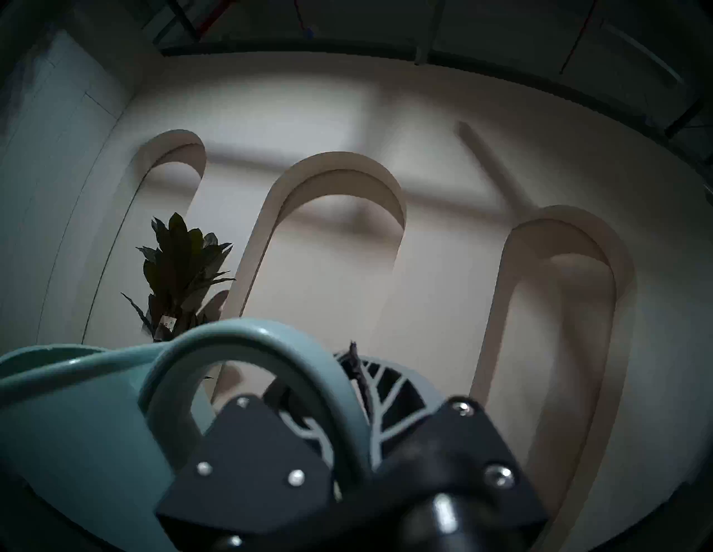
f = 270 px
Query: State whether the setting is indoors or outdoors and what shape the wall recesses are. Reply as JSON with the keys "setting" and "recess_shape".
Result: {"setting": "indoors", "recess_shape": "arched"}
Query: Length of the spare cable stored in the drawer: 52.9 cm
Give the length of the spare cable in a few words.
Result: 52.9 cm
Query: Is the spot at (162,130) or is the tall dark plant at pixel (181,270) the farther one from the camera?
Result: spot at (162,130)
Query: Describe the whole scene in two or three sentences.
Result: A black robotic gripper at the bottom of the view is at the handle of a light teal container. Behind it is a pale wall with three arched recesses, and a dark green leafy plant stands on the left. The view is wide-angle and dim, with shadows falling across the wall and a dark ceiling area above.
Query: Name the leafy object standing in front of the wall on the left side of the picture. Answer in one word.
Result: Plant
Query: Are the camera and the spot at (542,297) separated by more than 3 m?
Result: No
